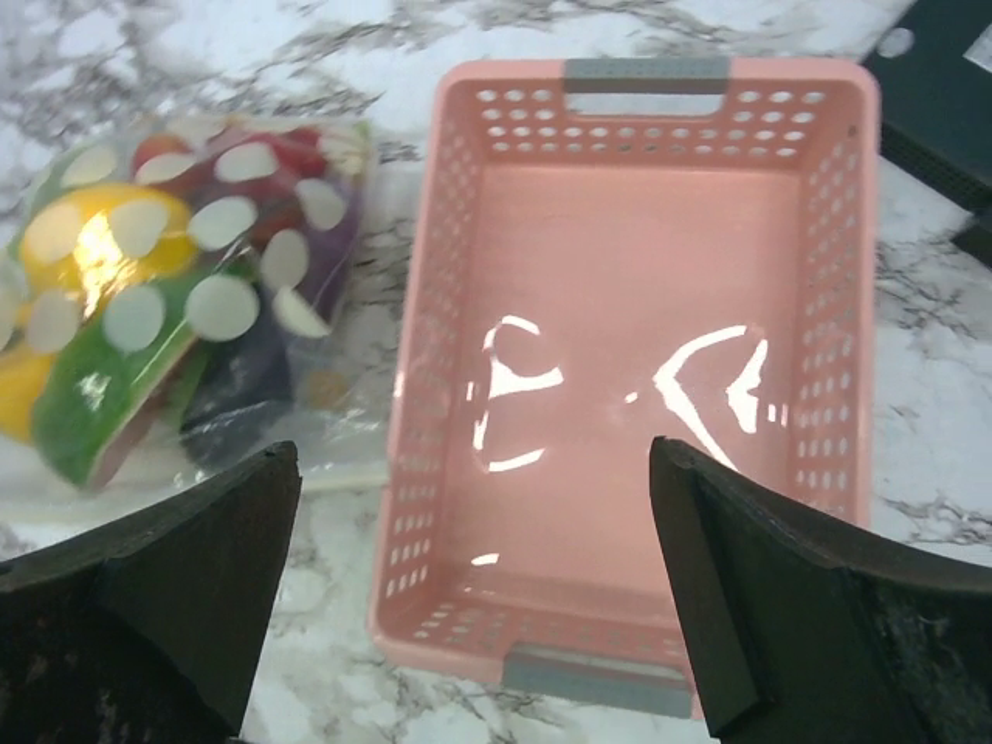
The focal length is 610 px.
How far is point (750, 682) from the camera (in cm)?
9.2
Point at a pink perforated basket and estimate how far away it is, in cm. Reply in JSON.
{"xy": [636, 272], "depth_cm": 36.2}
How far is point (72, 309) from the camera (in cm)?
27.2
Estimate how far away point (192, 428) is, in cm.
30.3
